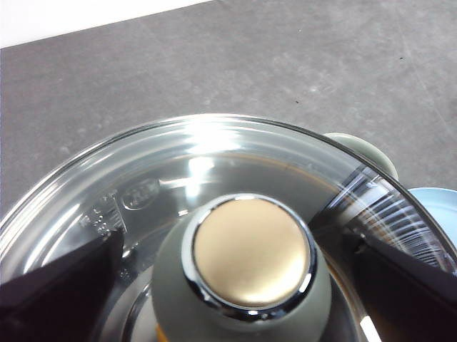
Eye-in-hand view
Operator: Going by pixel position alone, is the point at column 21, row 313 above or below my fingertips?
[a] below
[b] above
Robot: [a]
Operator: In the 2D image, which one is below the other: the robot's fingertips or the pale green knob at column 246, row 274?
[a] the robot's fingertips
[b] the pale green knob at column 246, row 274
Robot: [b]
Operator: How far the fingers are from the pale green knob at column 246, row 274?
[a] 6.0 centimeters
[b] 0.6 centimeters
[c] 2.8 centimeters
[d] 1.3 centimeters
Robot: [c]
